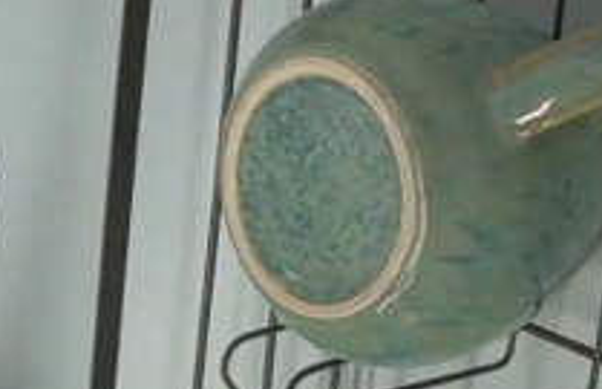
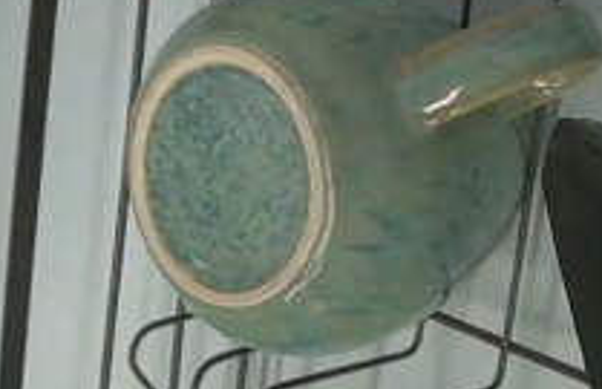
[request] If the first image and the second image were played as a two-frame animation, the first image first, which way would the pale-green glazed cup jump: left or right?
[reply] Left.
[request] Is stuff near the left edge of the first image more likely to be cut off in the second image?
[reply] Yes.
